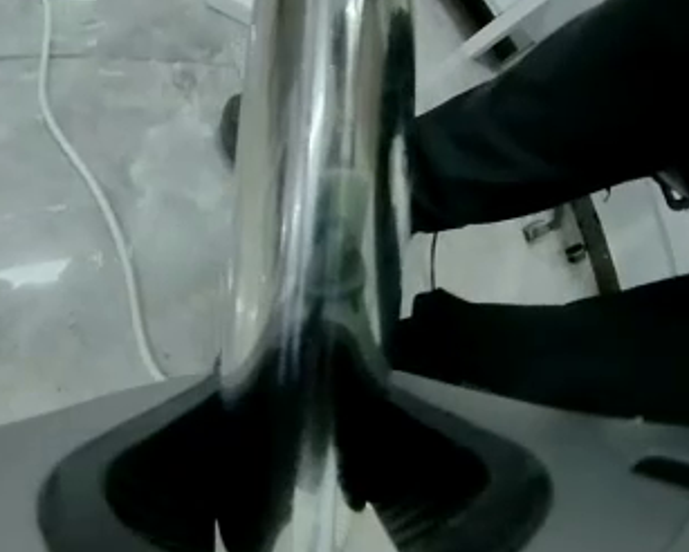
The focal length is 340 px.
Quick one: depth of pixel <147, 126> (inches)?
11.0 in

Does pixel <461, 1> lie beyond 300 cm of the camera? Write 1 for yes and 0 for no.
0

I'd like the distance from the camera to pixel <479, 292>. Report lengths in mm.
635 mm

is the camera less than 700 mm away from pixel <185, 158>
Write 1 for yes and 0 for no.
1

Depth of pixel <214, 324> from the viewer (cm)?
29.9 cm

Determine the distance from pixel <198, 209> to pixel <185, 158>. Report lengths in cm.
5.7 cm

